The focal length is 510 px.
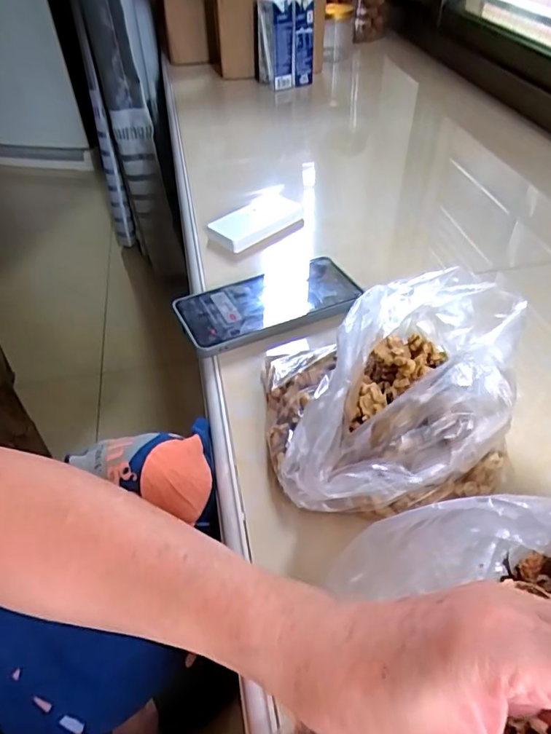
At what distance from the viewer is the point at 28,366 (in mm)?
1586

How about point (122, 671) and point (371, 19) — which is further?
point (371, 19)

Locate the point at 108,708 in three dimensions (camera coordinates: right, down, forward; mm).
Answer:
(-110, 225, 338)

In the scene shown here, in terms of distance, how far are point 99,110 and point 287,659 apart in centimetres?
112.4

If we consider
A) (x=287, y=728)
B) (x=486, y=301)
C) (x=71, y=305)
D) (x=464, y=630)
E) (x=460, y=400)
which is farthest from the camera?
(x=71, y=305)

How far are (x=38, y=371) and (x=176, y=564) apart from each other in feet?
5.026

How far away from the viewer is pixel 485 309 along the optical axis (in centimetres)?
36.3

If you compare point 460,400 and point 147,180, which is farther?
point 147,180

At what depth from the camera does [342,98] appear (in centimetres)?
106.2

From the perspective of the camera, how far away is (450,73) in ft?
3.477

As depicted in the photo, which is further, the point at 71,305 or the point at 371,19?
the point at 71,305

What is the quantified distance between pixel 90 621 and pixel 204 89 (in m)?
0.855

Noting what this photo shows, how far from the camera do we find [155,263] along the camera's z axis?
1.244 meters

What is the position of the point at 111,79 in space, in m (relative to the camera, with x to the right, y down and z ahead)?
(-0.281, -0.494, 0.882)

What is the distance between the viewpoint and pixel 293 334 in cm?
44.5

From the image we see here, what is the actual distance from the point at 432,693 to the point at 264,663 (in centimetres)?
6.5

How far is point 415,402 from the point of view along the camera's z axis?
0.309 meters

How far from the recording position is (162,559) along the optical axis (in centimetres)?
22.9

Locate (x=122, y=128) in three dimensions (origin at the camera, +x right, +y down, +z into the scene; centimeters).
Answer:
(-28.2, -43.8, 94.3)

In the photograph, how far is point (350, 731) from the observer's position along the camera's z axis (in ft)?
0.542

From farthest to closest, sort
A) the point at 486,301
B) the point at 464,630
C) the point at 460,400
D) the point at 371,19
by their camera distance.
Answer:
1. the point at 371,19
2. the point at 486,301
3. the point at 460,400
4. the point at 464,630

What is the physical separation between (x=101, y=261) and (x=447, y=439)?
4.604 feet

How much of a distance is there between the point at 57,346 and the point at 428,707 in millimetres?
1593
